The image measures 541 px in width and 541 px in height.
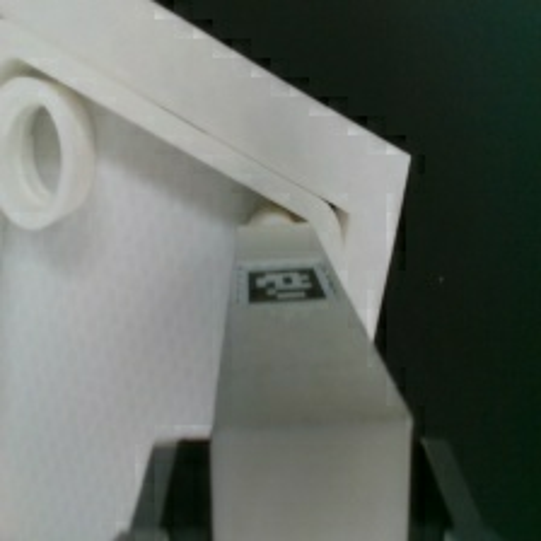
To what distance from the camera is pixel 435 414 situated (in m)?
0.206

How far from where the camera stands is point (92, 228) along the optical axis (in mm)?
181

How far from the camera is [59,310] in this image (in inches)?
7.25

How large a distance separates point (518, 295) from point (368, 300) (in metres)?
0.094

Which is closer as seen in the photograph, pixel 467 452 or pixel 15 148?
pixel 15 148

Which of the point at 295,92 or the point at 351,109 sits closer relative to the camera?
the point at 295,92

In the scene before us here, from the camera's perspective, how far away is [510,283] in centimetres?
20.0

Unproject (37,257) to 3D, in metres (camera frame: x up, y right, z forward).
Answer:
(0.002, -0.112, 0.181)

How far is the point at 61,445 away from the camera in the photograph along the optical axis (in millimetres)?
192

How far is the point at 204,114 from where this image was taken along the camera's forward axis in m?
0.154

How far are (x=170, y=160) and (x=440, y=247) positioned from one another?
137 millimetres

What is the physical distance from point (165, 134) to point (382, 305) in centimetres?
11.7

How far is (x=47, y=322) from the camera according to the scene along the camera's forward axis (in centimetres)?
18.4

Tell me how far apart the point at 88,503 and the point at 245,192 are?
121mm

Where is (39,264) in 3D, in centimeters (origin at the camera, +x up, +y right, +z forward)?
(0.0, -11.1, 18.1)

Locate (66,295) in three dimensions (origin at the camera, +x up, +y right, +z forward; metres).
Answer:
(-0.008, -0.100, 0.184)

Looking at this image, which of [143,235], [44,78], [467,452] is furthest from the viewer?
[467,452]

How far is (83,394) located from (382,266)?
0.485 ft

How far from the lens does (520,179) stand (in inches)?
7.66

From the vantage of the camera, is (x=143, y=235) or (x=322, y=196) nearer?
(x=322, y=196)

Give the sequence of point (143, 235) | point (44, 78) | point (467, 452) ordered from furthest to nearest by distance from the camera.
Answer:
1. point (467, 452)
2. point (143, 235)
3. point (44, 78)

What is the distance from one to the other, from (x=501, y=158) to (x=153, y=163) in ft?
0.562

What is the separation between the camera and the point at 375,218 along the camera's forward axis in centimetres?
16.2
